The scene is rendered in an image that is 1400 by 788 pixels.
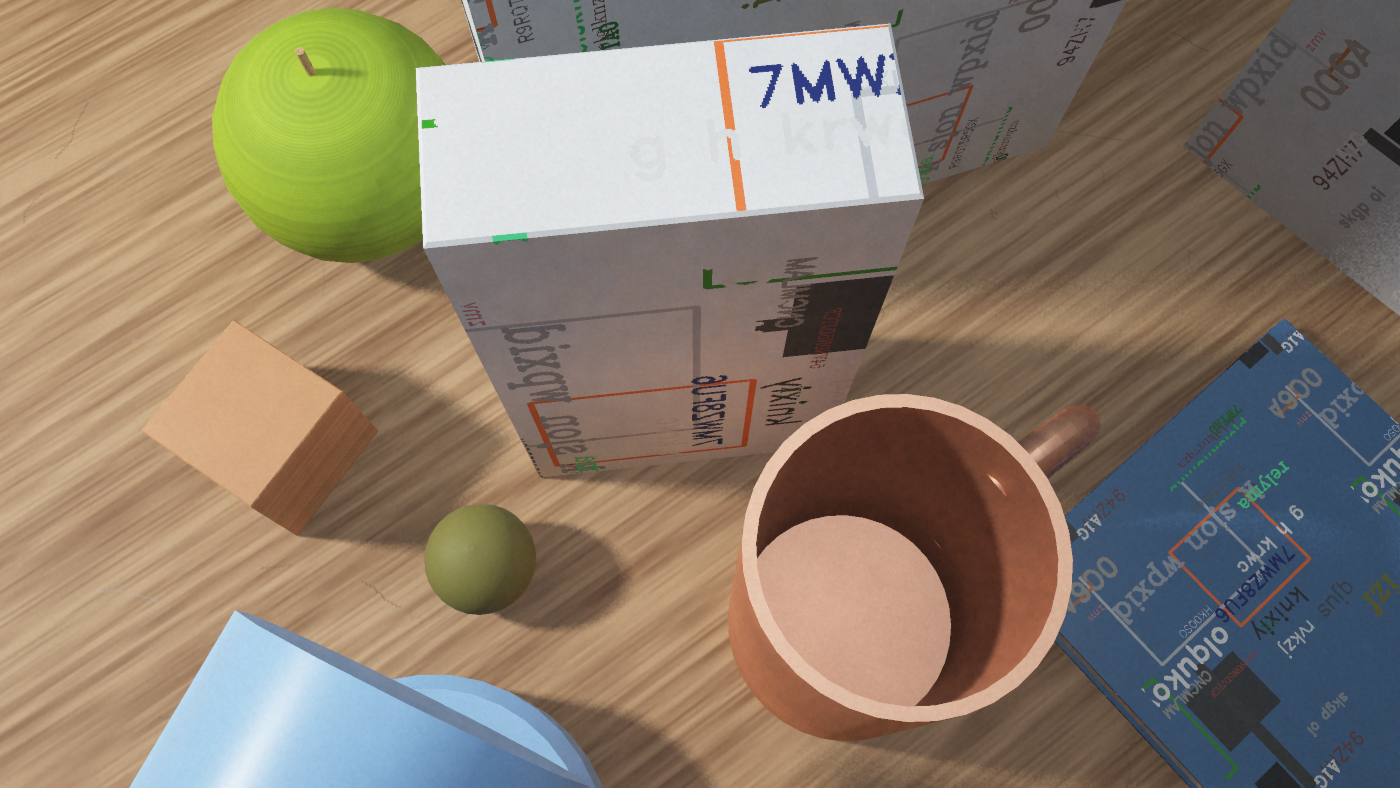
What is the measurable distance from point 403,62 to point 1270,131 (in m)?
0.266

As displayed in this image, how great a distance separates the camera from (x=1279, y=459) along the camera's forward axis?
0.360 m

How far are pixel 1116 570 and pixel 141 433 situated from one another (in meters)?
0.303

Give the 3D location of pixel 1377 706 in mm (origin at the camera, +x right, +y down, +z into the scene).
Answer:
(193, 89, 337)

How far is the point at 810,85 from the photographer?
0.721 feet

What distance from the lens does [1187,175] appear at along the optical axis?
0.402 meters

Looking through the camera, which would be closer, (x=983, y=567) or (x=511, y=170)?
(x=511, y=170)

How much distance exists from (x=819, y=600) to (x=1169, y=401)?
0.429 ft

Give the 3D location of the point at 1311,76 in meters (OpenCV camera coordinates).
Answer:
(0.178, -0.092, 0.343)

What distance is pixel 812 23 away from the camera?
288 mm

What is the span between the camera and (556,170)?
21.4 centimetres

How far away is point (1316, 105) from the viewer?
0.349 metres

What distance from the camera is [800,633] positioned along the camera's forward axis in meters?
0.349

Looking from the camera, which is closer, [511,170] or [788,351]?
[511,170]

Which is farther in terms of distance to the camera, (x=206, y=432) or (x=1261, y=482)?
(x=1261, y=482)

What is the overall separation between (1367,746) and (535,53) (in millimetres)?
294

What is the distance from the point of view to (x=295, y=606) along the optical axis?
0.355m

